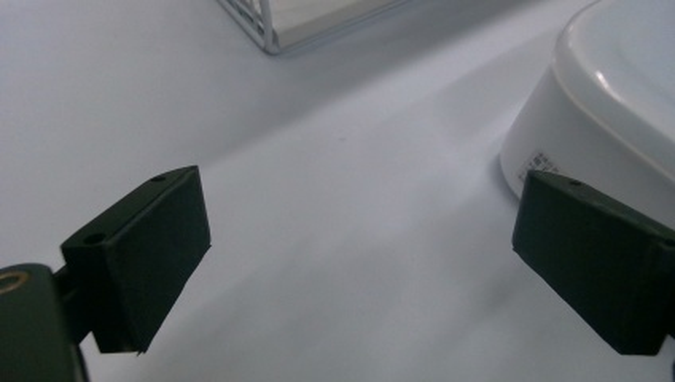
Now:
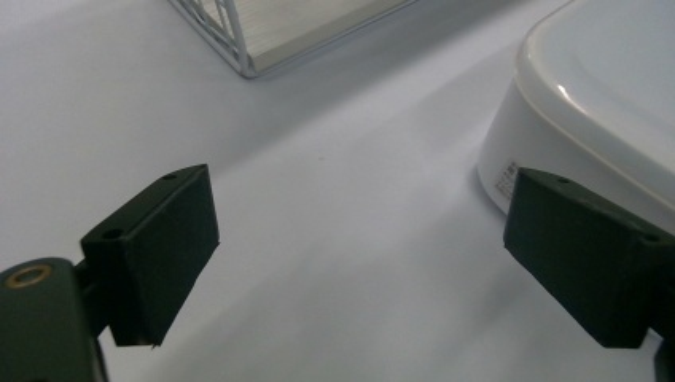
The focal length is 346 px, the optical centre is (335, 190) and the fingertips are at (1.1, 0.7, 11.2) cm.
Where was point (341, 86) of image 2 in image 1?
[365, 68]
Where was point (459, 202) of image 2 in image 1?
[477, 192]
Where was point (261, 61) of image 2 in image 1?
[286, 37]
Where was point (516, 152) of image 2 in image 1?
[544, 141]
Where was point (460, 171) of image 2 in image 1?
[482, 159]
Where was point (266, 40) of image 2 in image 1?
[293, 16]
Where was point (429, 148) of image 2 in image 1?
[452, 136]
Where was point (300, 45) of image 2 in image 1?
[326, 23]
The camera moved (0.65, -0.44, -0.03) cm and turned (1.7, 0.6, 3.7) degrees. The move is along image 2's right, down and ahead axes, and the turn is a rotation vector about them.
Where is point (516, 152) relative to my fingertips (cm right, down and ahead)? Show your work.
In image 1: (544, 141)
Lens distortion: small
Without the rotation = (544, 141) rotated by (-1.7, -0.6, -3.7) degrees = (535, 139)
Disparity in x = 535 − 516 = 19 px
Pixels from centre = 535 − 335 = 200 px
Depth = (focal length × move right − pixels from centre × move ahead) ÷ disparity = (346 × 0.65 − 200 × (-0.03)) ÷ 19 = (224.9 − (-6)) ÷ 19 = 230.9 ÷ 19 = 12.2 cm
Right of the camera = (x − centre x) × depth ÷ focal length = (516 − 335) × 12.2 ÷ 346 = 6.4 cm
Down from the camera = (y − centre y) × depth ÷ focal length = (152 − 190) × 12.2 ÷ 346 = -1.3 cm
From the fingertips = (right, down, depth) − fingertips = (6.4, -1.3, 12.2) − (1.1, 0.7, 11.2) = (5.3, -2.0, 1.0) cm
Would the fingertips close on that exact spot? no
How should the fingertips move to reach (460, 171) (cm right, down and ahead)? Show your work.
In image 1: (482, 159)
Lens distortion: small
Without the rotation = (482, 159) rotated by (-1.7, -0.6, -3.7) degrees = (475, 160)
Disparity in x = 475 − 460 = 15 px
Pixels from centre = 475 − 335 = 140 px
Depth = (focal length × move right − pixels from centre × move ahead) ÷ disparity = (346 × 0.65 − 140 × (-0.03)) ÷ 15 = (224.9 − (-4.2)) ÷ 15 = 229.1 ÷ 15 = 15.3 cm
Right of the camera = (x − centre x) × depth ÷ focal length = (460 − 335) × 15.3 ÷ 346 = 5.5 cm
Down from the camera = (y − centre y) × depth ÷ focal length = (171 − 190) × 15.3 ÷ 346 = -0.8 cm
From the fingertips = (right, down, depth) − fingertips = (5.5, -0.8, 15.3) − (1.1, 0.7, 11.2) = (4.4, -1.5, 4.1) cm
Would the fingertips close on that exact spot? no
